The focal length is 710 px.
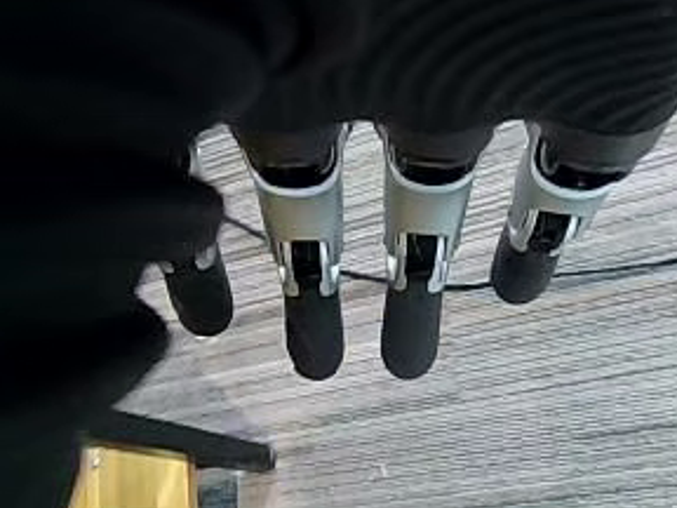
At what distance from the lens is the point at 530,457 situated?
1.724 ft

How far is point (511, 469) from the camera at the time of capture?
1.730 ft

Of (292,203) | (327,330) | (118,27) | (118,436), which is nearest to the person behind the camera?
(118,27)

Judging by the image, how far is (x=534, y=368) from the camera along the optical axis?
546mm

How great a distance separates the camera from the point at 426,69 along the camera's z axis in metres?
0.075

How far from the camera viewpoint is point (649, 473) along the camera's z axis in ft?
1.596

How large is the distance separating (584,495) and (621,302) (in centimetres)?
15.0

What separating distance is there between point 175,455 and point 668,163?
44.0 centimetres

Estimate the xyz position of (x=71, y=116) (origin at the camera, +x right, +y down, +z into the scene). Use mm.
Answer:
(-16, -8, 46)

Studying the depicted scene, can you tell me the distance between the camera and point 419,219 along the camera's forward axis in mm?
141

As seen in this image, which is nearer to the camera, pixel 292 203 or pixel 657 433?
pixel 292 203

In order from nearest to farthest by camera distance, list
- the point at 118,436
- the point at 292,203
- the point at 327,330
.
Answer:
the point at 292,203
the point at 327,330
the point at 118,436

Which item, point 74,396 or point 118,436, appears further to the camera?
point 118,436

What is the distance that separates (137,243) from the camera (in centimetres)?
5.3

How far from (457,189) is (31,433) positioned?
0.099 metres

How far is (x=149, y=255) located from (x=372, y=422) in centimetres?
55.3

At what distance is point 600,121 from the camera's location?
0.091 metres

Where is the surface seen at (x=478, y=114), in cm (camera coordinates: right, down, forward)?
(1.6, -1.6, 8.6)

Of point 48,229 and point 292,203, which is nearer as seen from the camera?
point 48,229

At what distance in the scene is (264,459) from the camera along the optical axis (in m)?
0.606

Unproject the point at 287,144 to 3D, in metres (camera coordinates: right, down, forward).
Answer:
(-0.007, -0.015, 0.107)

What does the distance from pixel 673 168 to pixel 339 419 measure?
1.095 feet

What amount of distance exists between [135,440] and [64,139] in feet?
1.532
